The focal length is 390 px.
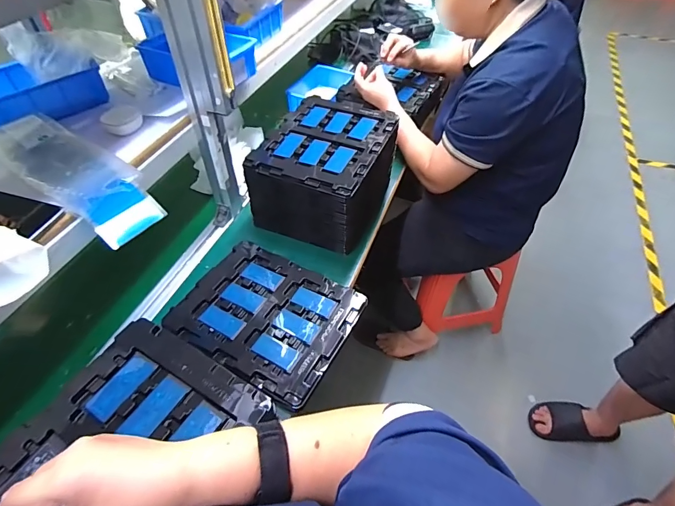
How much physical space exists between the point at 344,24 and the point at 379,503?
1674 mm

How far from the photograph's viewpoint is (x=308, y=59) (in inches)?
57.33

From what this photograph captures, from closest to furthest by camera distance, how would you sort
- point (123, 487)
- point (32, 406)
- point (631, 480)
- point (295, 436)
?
1. point (123, 487)
2. point (295, 436)
3. point (32, 406)
4. point (631, 480)

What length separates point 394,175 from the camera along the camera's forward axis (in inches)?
37.07

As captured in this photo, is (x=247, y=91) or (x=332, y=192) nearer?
(x=332, y=192)

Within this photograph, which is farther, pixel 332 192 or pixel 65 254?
pixel 332 192

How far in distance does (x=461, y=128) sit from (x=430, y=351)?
35.01 inches

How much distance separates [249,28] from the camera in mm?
833

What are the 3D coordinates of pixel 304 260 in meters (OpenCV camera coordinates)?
(-0.067, 0.015, 0.781)

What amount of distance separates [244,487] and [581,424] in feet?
4.383

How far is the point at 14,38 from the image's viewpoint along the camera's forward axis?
70.2 centimetres

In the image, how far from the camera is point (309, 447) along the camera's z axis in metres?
0.311

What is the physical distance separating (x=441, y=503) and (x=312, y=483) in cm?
13.9

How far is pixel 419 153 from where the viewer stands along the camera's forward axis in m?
0.919

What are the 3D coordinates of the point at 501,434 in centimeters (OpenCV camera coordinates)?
(55.8, 61.9, 132.3)

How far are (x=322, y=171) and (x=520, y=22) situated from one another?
503mm

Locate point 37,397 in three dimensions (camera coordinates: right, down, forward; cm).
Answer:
(-48.1, 23.1, 62.4)

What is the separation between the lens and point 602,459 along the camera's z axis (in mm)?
1252

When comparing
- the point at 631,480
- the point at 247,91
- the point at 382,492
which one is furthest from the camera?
the point at 631,480

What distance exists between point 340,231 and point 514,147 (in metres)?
0.433

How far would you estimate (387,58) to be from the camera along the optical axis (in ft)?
3.333

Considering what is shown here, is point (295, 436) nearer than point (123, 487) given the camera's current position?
No

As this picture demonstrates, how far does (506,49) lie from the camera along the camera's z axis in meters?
0.776
